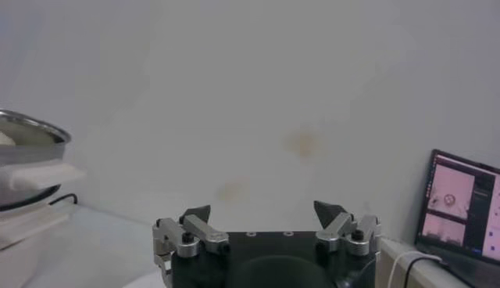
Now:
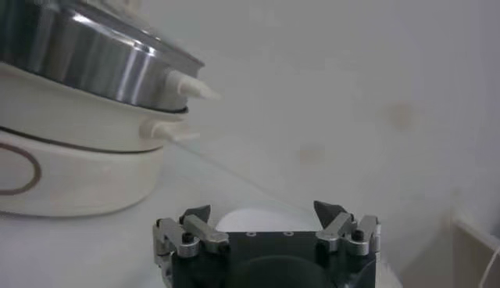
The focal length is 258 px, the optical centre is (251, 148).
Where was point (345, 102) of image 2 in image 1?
[251, 139]
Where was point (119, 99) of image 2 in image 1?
out of view
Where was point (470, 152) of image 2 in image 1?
[369, 168]
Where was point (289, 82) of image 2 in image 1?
[194, 127]
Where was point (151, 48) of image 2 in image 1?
out of view
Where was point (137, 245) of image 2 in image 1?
out of view
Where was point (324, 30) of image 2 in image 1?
[219, 75]
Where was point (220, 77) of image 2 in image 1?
[125, 131]
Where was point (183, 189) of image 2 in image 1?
[77, 266]
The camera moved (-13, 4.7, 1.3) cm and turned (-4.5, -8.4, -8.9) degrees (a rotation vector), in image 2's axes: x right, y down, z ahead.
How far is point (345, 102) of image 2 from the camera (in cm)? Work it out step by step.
In image 1: (251, 139)
Lens distortion: small
With the camera's turn undone = (251, 139) rotated by (4.5, 8.4, 8.9) degrees = (292, 122)
Disparity in x = 292 − 345 = -53 px
Pixels from centre = 292 − 251 = 41 px
Depth = (focal length × move right − pixels from centre × move ahead) / disparity = (258 × (-13) − 41 × 1.3) / (-53) = (-3354 − 53.3) / (-53) = -3407.3 / (-53) = 64.3 cm
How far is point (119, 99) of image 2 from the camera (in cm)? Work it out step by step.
In image 1: out of view, so can't triangulate
Estimated depth ≈ 25.4 cm
